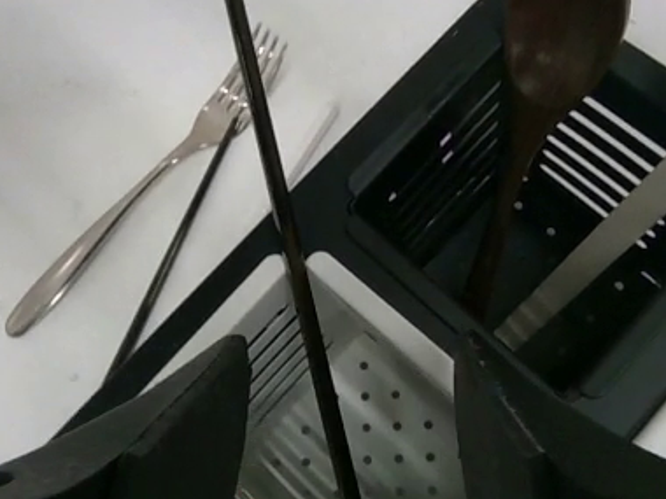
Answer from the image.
Input: Which way, left or right, should the robot turn its wrist to bring the dark-handled utensil near (568, 0) to the middle of the picture?
Output: right
Input: If I rotate the picture 270 degrees clockwise, is the gripper above or below the dark-handled utensil near (568, 0)?
Output: below
